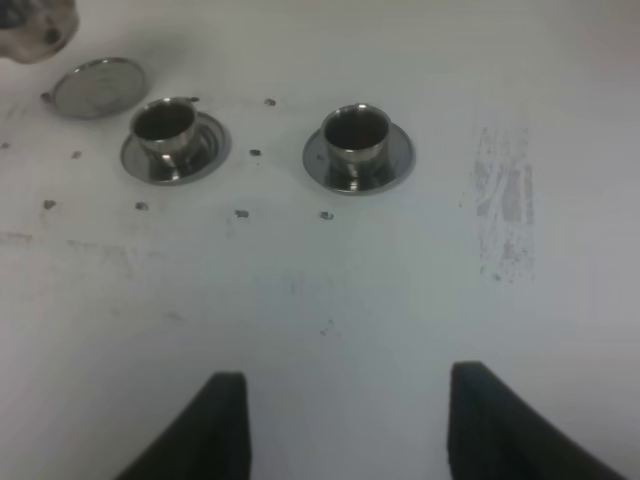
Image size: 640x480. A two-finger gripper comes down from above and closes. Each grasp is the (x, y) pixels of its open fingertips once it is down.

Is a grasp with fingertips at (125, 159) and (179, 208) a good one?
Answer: No

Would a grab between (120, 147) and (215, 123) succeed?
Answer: Yes

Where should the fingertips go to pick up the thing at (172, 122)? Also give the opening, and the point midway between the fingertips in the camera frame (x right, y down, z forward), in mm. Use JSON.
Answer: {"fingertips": [[123, 157], [217, 126]], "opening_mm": 88, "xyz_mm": [-133, -93, 549]}

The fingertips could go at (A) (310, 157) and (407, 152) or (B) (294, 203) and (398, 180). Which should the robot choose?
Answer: A

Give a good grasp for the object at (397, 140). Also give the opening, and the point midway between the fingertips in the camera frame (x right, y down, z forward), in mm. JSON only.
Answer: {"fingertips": [[314, 170], [407, 136]], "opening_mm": 88, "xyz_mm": [38, -78, 515]}

